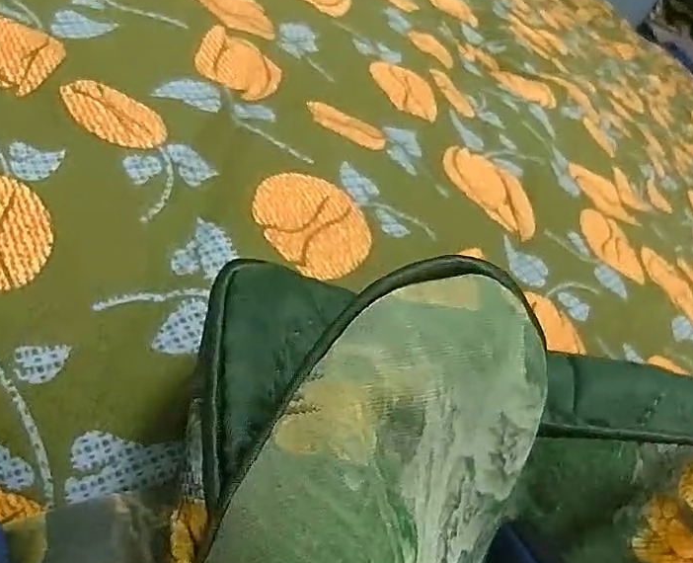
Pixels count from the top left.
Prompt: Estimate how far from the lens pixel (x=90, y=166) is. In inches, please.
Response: 5.0

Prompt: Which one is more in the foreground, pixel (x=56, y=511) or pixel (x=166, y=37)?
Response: pixel (x=56, y=511)

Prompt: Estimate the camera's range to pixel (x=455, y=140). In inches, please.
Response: 9.3

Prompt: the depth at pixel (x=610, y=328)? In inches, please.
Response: 8.2

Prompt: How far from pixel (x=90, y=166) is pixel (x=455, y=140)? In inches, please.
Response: 5.9

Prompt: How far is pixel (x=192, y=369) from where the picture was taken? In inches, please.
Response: 4.4

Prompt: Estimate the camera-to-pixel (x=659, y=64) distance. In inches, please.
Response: 44.4

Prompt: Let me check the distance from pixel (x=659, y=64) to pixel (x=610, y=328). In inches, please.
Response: 47.0

